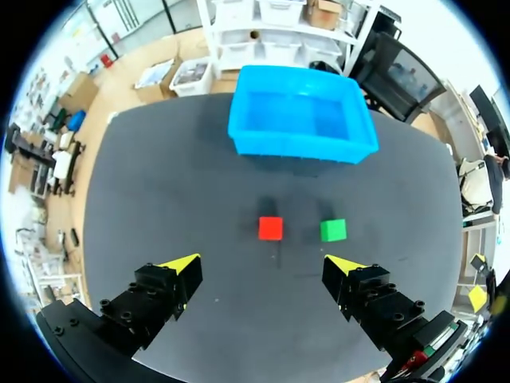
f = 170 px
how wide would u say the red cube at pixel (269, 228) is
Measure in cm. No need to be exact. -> 3
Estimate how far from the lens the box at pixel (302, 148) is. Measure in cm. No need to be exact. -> 24
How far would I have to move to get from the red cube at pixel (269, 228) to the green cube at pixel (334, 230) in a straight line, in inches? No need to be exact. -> 4
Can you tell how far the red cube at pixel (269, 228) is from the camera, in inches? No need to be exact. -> 9
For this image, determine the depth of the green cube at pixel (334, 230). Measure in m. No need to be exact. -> 0.23
